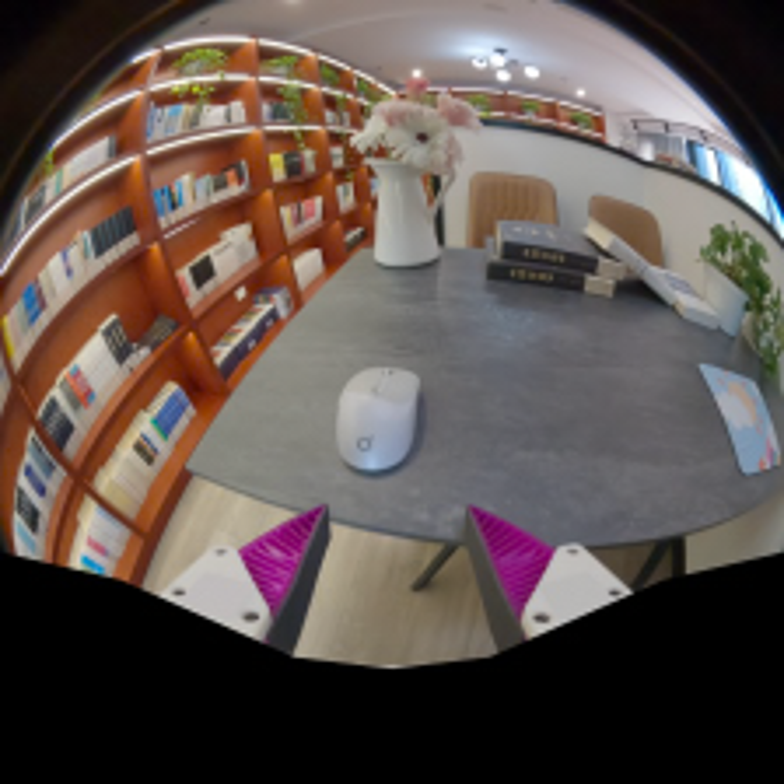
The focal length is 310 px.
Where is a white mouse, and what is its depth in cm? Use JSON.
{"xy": [376, 411], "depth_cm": 23.4}
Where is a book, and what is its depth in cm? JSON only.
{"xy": [526, 239], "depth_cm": 43.4}
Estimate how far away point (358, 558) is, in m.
0.883
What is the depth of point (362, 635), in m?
0.687
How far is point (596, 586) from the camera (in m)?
0.063
